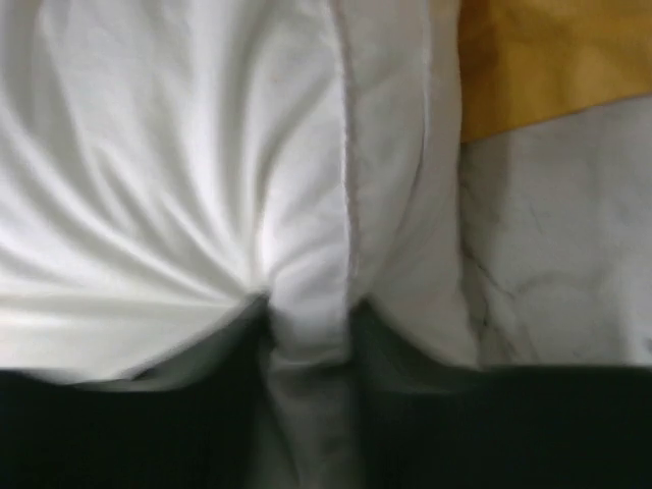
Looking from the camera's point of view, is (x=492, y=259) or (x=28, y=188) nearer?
(x=28, y=188)

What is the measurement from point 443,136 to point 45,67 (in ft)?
0.474

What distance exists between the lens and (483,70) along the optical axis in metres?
0.183

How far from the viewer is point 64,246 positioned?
0.485 feet

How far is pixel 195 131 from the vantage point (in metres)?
0.130

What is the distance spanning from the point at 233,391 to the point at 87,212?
0.108 metres

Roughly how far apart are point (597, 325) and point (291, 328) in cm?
13.4

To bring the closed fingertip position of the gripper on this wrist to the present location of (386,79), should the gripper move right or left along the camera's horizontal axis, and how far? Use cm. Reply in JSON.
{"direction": "right", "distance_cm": 2.4}

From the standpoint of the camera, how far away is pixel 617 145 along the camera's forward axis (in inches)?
5.87

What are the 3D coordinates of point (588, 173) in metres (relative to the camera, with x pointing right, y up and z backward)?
(0.104, 0.031, -0.159)

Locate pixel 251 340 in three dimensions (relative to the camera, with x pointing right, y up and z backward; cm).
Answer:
(-1.9, -2.2, -9.6)

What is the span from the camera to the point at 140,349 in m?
0.160

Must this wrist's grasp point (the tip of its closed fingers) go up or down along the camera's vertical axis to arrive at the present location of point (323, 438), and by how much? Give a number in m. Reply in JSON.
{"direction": "down", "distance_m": 0.036}

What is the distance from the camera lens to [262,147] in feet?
0.392

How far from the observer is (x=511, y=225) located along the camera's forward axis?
0.189m

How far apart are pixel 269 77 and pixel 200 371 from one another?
0.087m

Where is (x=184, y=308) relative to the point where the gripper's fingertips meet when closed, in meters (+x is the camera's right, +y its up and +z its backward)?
(-0.047, -0.003, -0.001)

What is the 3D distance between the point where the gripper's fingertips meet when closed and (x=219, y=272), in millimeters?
35

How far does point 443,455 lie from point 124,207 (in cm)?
13.9

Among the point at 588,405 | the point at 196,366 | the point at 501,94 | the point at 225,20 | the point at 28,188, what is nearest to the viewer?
the point at 588,405

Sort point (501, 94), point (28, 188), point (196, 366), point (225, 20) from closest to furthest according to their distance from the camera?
point (196, 366) < point (225, 20) < point (28, 188) < point (501, 94)

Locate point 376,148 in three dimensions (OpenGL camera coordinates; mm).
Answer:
(13, 29, -112)

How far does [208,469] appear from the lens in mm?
65

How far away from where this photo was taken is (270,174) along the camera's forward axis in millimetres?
119

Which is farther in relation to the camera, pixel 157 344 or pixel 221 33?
pixel 157 344

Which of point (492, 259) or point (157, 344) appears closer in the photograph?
point (157, 344)

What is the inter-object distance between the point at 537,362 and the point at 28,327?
23.0 cm
